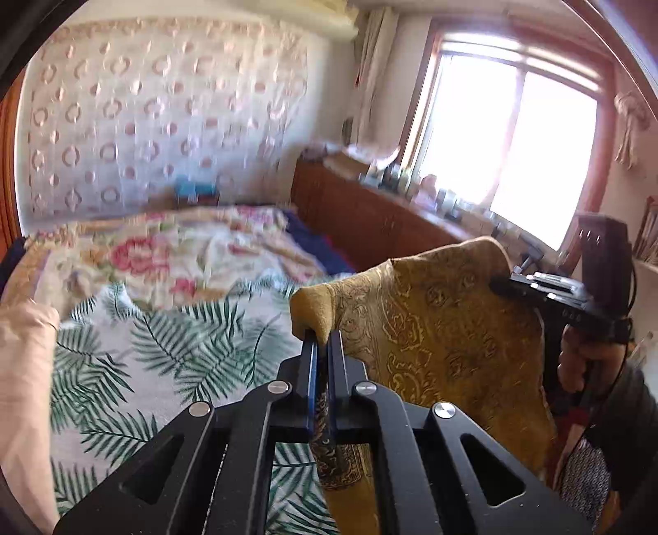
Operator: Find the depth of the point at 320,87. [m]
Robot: It's about 1.73 meters away.
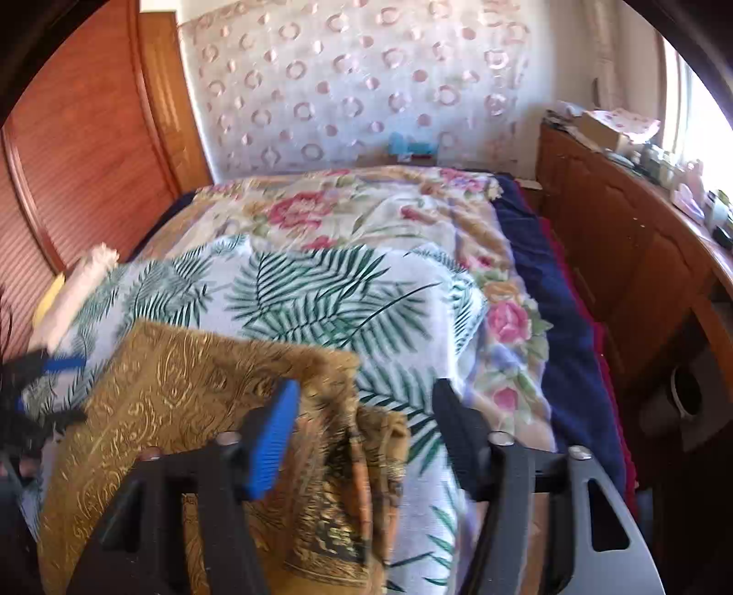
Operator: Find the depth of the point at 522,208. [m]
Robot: It's about 0.82 meters away.
